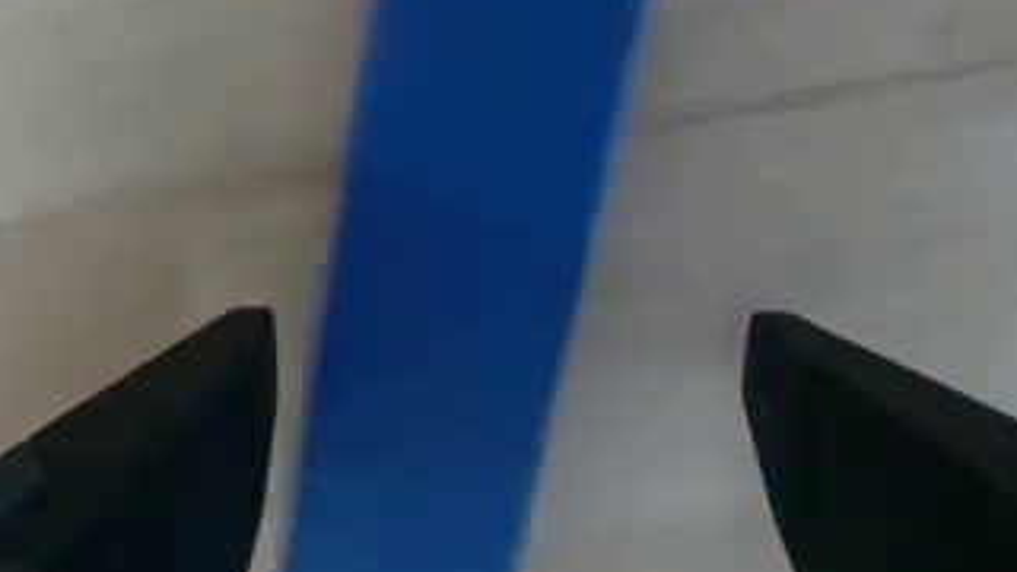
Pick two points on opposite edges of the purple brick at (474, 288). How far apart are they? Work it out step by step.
True span ≈ 2.5 cm
Opposite edges: (331, 263), (575, 306)
Apparent span = √((575 − 331)² + (306 − 263)²) = 248 px
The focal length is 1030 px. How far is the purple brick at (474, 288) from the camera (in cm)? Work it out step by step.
Depth = focal length × true span ÷ apparent span = 1030 × 2.5 ÷ 248 = 10.4 cm
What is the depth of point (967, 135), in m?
0.113
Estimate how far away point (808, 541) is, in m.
0.091
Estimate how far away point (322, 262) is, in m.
0.121
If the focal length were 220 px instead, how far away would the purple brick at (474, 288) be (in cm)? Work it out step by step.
Depth = focal length × true span ÷ apparent span = 220 × 2.5 ÷ 248 = 2.2 cm
